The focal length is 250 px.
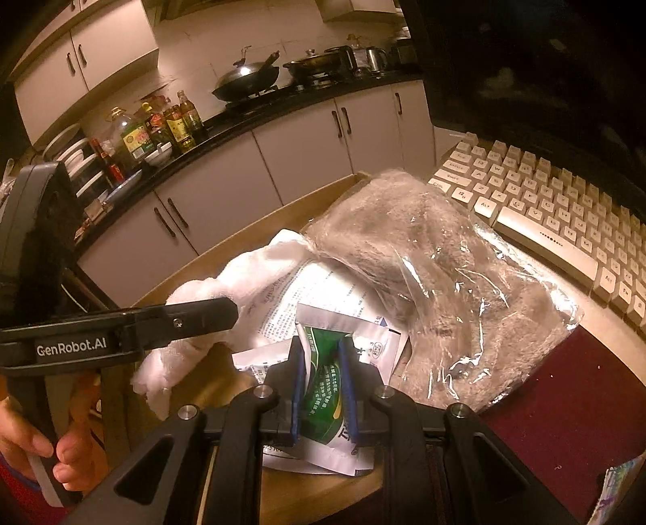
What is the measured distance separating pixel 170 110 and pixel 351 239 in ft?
3.68

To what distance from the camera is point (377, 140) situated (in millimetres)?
1062

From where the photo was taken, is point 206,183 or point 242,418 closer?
point 242,418

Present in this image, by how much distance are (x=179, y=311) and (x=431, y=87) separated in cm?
33.6

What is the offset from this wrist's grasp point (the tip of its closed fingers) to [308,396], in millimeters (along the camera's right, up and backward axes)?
(-6, -15, 30)

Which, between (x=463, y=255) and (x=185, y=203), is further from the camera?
(x=185, y=203)

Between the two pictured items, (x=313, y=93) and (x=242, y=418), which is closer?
(x=242, y=418)

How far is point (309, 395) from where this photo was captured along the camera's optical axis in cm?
10.0

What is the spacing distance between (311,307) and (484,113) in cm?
27.8

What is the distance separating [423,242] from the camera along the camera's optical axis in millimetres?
124

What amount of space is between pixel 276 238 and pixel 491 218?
18.5 centimetres

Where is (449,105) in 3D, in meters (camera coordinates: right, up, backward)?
(0.155, 0.206, -0.211)

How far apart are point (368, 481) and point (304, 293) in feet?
0.40

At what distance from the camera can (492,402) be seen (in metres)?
0.07

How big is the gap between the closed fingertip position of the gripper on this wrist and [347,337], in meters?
0.02

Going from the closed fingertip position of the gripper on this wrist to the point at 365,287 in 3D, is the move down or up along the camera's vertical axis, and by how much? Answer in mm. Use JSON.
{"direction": "up", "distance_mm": 30}

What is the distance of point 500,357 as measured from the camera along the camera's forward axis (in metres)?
0.08

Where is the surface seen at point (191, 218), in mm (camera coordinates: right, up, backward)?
(-440, 205, -759)

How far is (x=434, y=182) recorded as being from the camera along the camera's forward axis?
0.20 meters

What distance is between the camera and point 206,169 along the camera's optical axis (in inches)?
27.76

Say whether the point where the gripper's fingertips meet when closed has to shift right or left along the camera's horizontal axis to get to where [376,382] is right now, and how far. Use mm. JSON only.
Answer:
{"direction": "right", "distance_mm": 20}

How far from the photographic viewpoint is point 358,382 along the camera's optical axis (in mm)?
84

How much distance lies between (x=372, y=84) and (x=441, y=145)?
0.69m

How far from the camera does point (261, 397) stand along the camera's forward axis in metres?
0.07

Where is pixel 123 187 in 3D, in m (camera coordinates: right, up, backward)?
(-0.678, 0.314, -0.617)

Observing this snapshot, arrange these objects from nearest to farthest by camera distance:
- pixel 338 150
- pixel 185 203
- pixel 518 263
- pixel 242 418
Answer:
pixel 242 418, pixel 518 263, pixel 185 203, pixel 338 150

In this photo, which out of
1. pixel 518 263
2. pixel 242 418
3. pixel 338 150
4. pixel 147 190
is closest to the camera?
pixel 242 418
